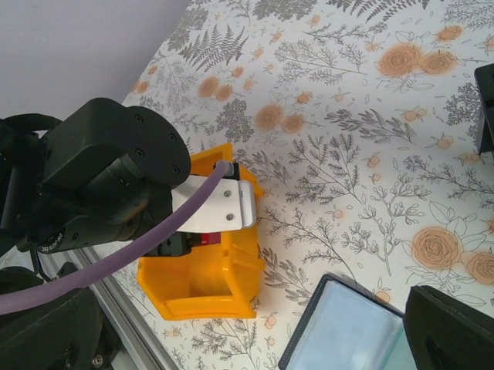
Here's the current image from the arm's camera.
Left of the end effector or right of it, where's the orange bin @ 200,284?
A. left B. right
A
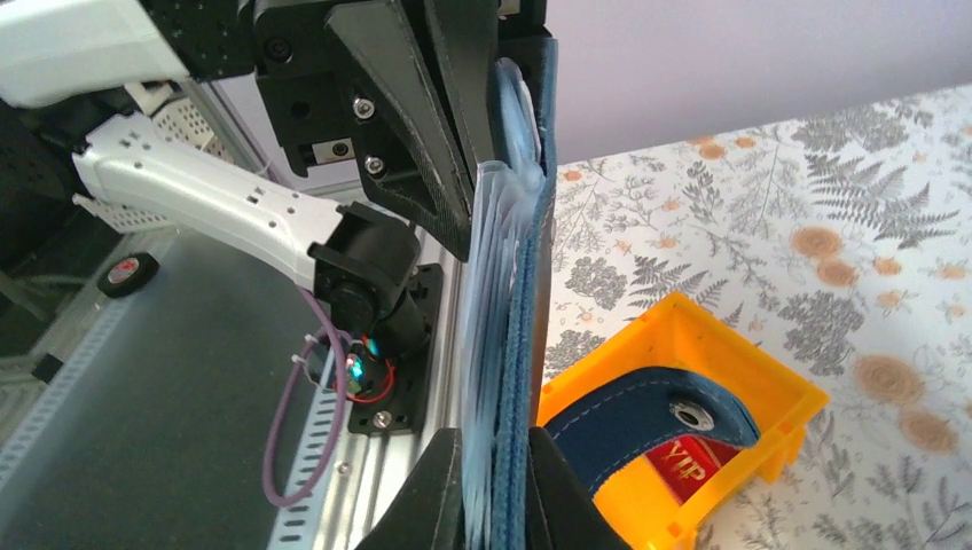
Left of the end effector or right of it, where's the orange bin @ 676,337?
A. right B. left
A
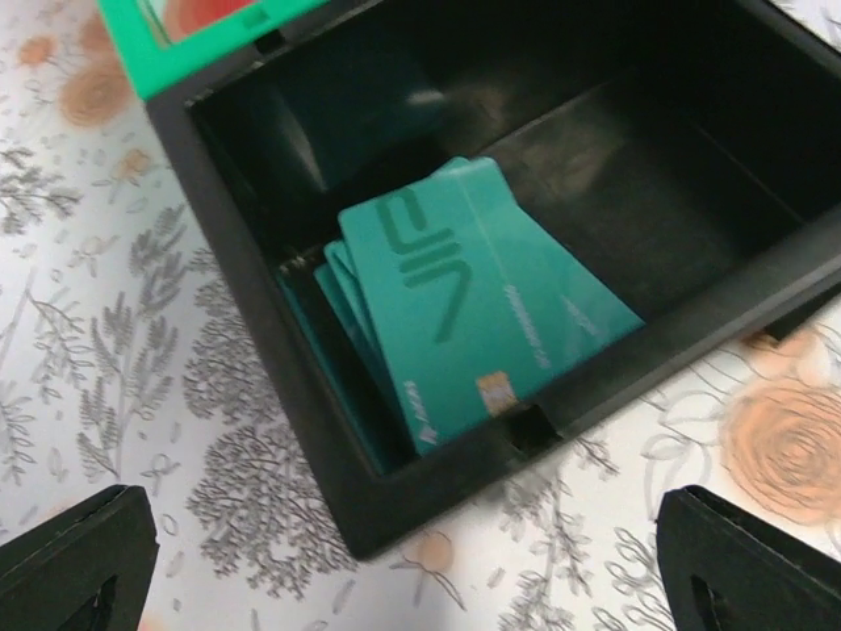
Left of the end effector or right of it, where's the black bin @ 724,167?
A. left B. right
B
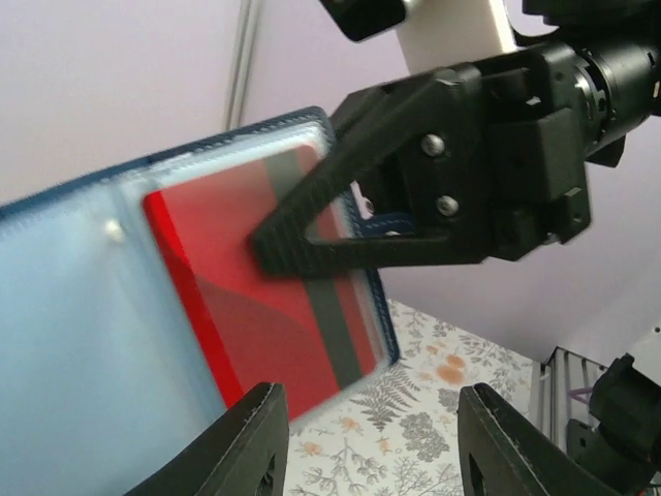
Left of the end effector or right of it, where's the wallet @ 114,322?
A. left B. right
A
